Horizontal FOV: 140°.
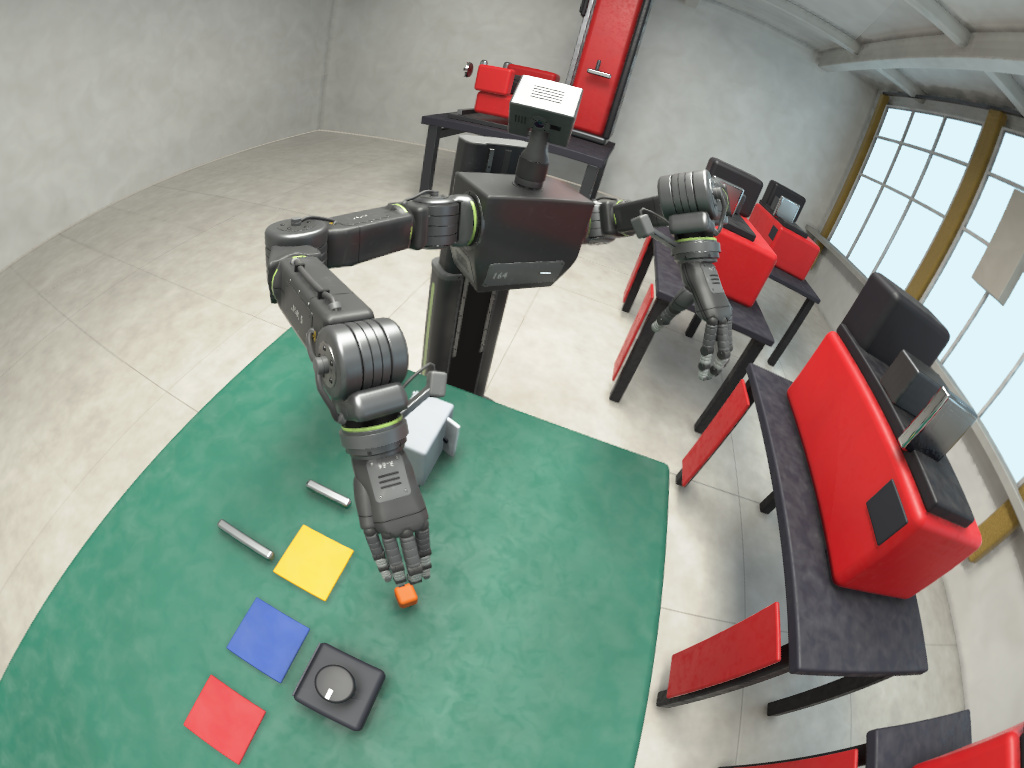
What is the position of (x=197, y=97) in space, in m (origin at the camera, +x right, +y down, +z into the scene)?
(-4.018, -3.660, 3.369)

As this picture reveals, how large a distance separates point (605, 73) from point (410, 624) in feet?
14.861

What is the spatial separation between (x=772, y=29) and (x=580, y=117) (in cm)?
336.4

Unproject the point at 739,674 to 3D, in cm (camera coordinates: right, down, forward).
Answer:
(56.6, 72.3, 75.7)

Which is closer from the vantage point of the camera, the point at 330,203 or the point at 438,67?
the point at 330,203

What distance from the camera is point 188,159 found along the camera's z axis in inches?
148.53

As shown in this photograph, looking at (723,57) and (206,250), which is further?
(723,57)

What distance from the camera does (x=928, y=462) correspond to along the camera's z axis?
0.620m

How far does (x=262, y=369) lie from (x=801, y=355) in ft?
13.482

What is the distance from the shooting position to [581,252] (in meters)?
3.619

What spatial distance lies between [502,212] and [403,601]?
69.5cm

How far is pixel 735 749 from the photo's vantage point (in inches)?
36.92

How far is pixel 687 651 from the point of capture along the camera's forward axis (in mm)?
1041

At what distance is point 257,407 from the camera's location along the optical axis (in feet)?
2.483

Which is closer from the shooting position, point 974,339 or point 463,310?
point 463,310

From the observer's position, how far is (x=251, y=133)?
4620 mm

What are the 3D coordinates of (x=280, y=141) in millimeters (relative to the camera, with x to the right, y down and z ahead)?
(-3662, -3836, 5146)

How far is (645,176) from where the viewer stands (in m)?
5.323

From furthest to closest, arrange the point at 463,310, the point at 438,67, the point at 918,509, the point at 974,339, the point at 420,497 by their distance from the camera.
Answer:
the point at 438,67, the point at 974,339, the point at 463,310, the point at 918,509, the point at 420,497

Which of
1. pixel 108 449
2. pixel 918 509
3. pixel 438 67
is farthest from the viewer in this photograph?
pixel 438 67

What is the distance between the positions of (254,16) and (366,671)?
6984 mm

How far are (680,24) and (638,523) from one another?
6201mm

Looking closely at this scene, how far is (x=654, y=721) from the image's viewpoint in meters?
1.029
